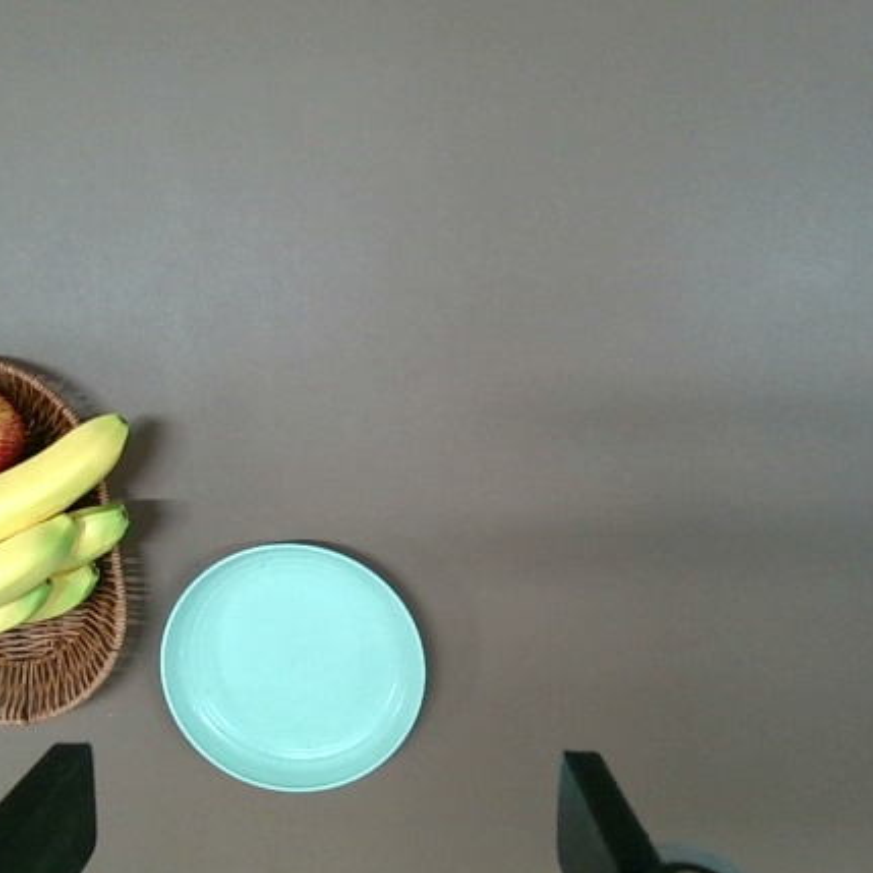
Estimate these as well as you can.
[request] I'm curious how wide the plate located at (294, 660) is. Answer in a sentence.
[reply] I'd put it at 7.8 in.
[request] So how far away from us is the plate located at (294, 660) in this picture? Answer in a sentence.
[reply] It's 23.9 in away.
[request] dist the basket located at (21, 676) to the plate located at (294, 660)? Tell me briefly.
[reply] Looks like 8.4 in.
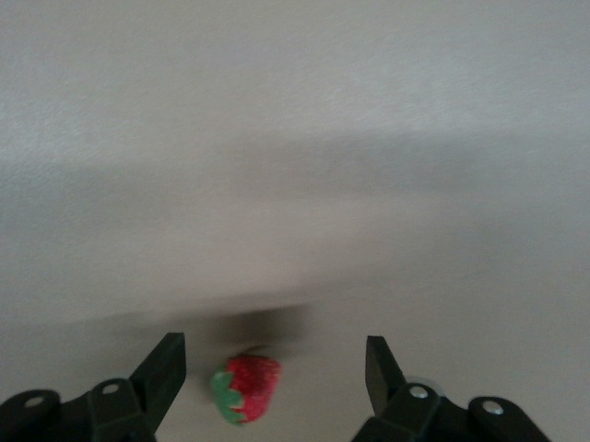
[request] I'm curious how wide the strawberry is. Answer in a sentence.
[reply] I'd put it at 1.2 in.
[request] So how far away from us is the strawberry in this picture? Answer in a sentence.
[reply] It's 6.6 in away.
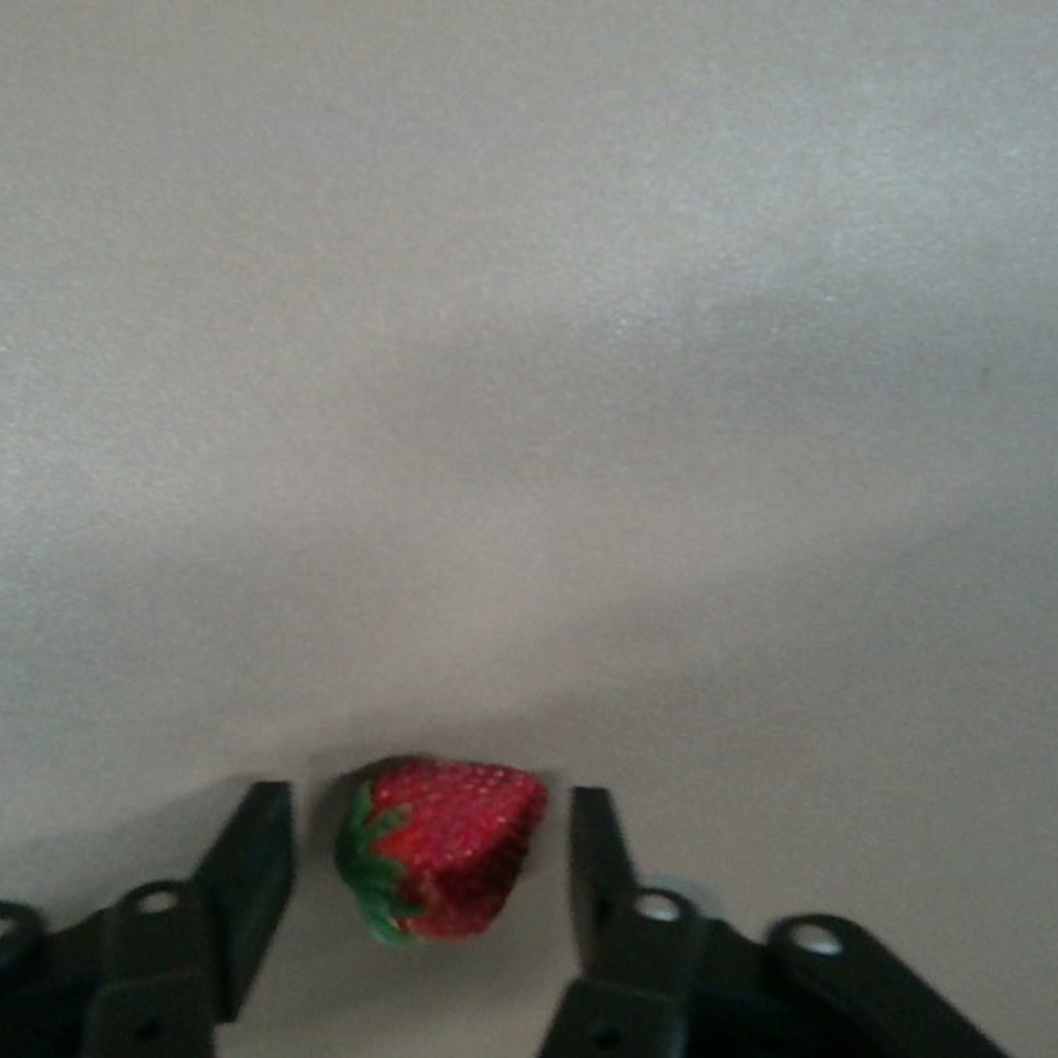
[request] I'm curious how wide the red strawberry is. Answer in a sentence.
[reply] I'd put it at 1.2 in.
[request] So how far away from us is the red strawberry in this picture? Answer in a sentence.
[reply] It's 5.7 in away.
